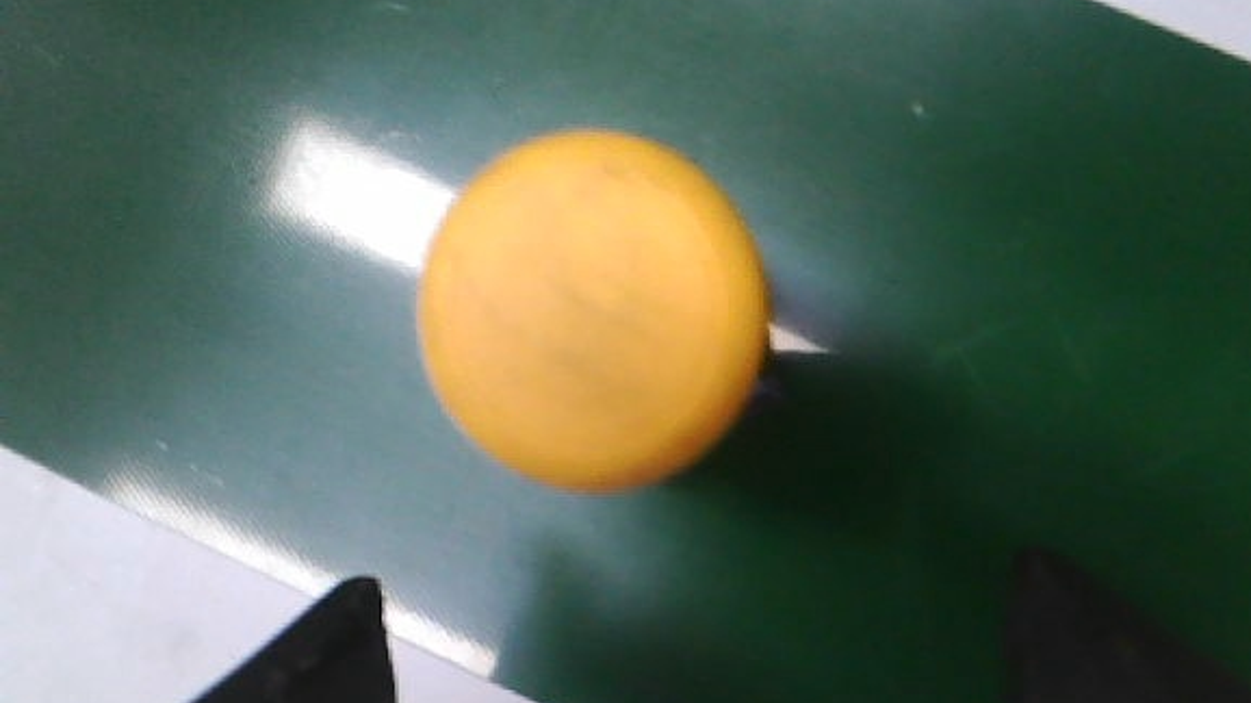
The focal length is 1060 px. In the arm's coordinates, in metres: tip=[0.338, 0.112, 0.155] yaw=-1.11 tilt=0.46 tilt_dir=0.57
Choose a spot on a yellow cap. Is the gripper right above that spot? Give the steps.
Yellow cap: pixel (595, 311)
Going straight down, the gripper lands at: (732, 581)
Error right in the picture ≈ -0.009 m
Error up in the picture ≈ 0.034 m
Picture right, in the arm's axes = (cos(yaw), sin(yaw)) = (cos(-1.11), sin(-1.11)) = (0.445, -0.896)
Picture up, in the arm's axes = (-sin(yaw), cos(yaw)) = (0.896, 0.445)
Move = error right × picture right + error up × picture up = -0.009 × (0.445, -0.896) + 0.034 × (0.896, 0.445) = (0.026, 0.023) m
Target = tip + move = (0.338, 0.112) + (0.026, 0.023) = (0.364, 0.135) m
Distance to move = √(0.026² + 0.023²) = 0.035 m
Lined up (within 0.02 m)? 0.035 ≥ 0.02, so no
